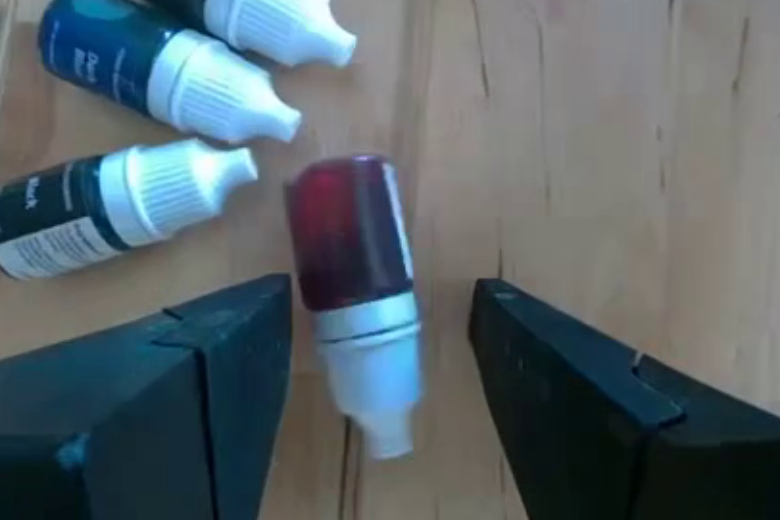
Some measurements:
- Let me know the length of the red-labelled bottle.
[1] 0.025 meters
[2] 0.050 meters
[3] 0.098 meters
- 2
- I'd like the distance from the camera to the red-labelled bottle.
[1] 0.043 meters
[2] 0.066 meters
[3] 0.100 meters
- 3
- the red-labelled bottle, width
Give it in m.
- 0.017 meters
